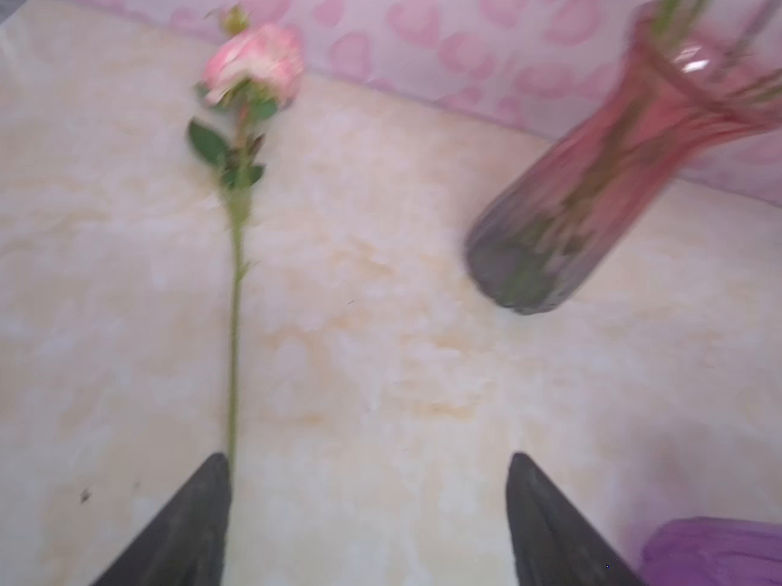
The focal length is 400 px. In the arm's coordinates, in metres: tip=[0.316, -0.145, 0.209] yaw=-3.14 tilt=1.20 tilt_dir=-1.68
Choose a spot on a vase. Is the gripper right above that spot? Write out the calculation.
Vase: pixel (550, 227)
Going straight down, the gripper lands at: (274, 565)
Gap right in the image ≈ 0.167 m
Gap up in the image ≈ 0.184 m
Image right, in the arm's axes = (cos(yaw), sin(yaw)) = (cos(-3.14), sin(-3.14)) = (-1.000, -0.002)
Image up, in the arm's axes = (-sin(yaw), cos(yaw)) = (0.002, -1.000)
Move = gap right × image right + gap up × image up = 0.167 × (-1.000, -0.002) + 0.184 × (0.002, -1.000) = (-0.167, -0.184) m
Target = tip + move = (0.316, -0.145) + (-0.167, -0.184) = (0.149, -0.329) m
Length of the move = √((-0.167)² + (-0.184)²) = 0.248 m
Lined up (within 0.02 m)? 0.248 ≥ 0.02, so no
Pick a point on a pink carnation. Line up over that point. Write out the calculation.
Pink carnation: pixel (258, 54)
Going straight down, the gripper lands at: (274, 565)
Gap right in the image ≈ -0.071 m
Gap up in the image ≈ 0.331 m
Image right, in the arm's axes = (cos(yaw), sin(yaw)) = (cos(-3.14), sin(-3.14)) = (-1.000, -0.002)
Image up, in the arm's axes = (-sin(yaw), cos(yaw)) = (0.002, -1.000)
Move = gap right × image right + gap up × image up = -0.071 × (-1.000, -0.002) + 0.331 × (0.002, -1.000) = (0.072, -0.331) m
Target = tip + move = (0.316, -0.145) + (0.072, -0.331) = (0.388, -0.476) m
Length of the move = √(0.072² + (-0.331)²) = 0.339 m
Lined up before moving (within 0.02 m)? 0.339 ≥ 0.02, so no
